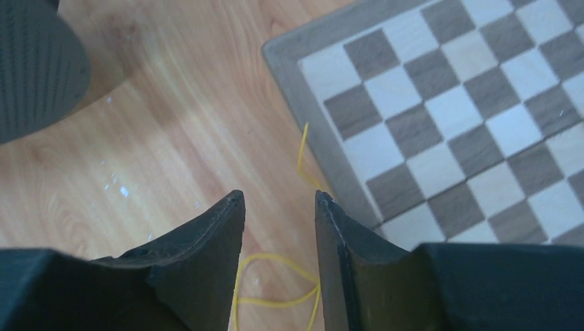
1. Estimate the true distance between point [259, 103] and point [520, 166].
0.186 metres
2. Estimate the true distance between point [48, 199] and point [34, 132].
0.051 metres
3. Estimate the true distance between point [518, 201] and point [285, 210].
0.156 metres
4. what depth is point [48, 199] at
0.212 metres
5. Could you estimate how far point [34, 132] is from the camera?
0.217 metres
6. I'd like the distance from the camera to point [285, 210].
0.215 metres
